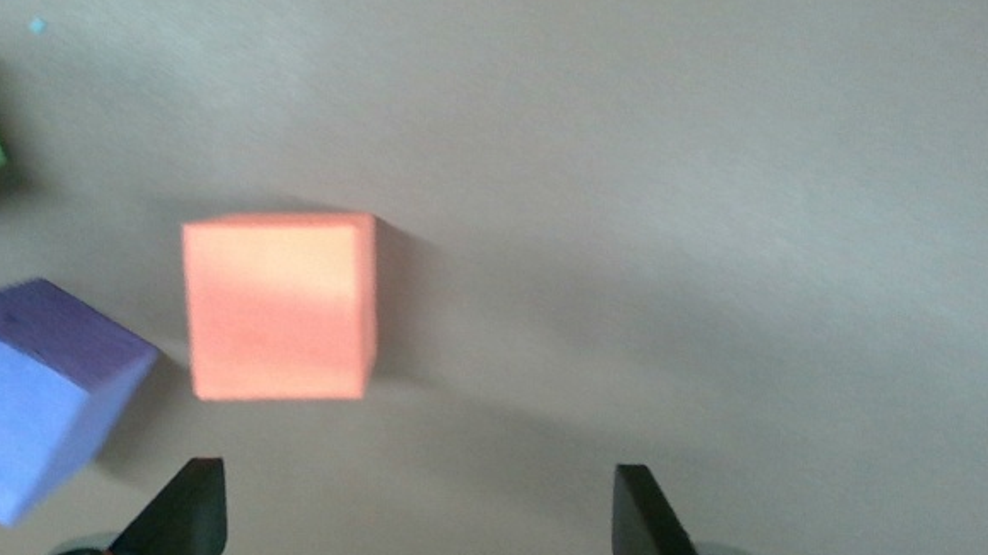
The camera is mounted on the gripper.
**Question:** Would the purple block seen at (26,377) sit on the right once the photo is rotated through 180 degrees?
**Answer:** Yes

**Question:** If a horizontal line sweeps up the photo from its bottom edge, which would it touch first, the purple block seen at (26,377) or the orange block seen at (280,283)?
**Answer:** The purple block

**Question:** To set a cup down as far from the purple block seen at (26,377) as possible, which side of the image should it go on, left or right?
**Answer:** Right

